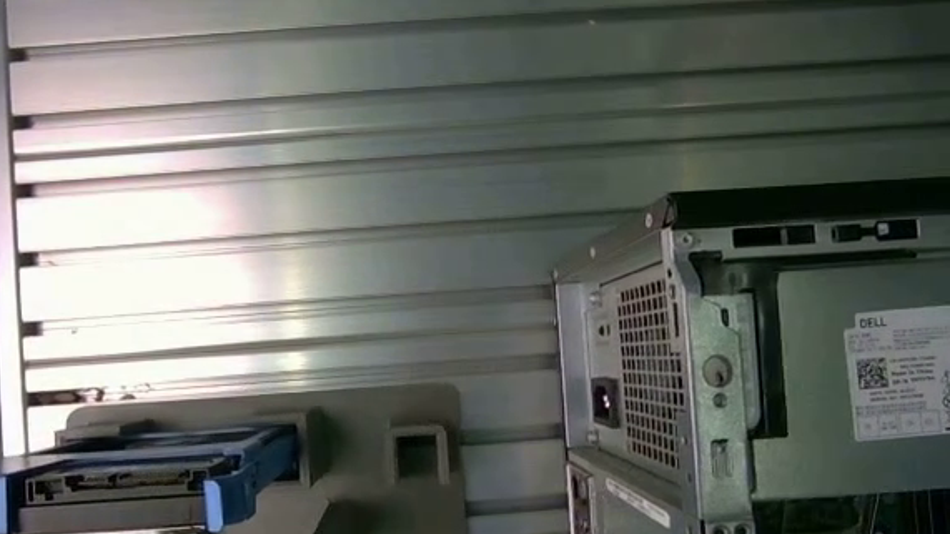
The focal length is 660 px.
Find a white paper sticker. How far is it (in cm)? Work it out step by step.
Position in the image: (895, 346)
Edges: (896, 311), (904, 438)
Size in pixels = √((904 − 896)² + (438 − 311)²) = 127 px
Real size ≈ 4.3 cm
Distance from the camera = focal length × real size / size in pixels = 660 × 4.3 / 127 = 22.3 cm
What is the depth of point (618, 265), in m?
0.283
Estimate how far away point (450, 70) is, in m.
0.381
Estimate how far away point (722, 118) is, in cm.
38.3
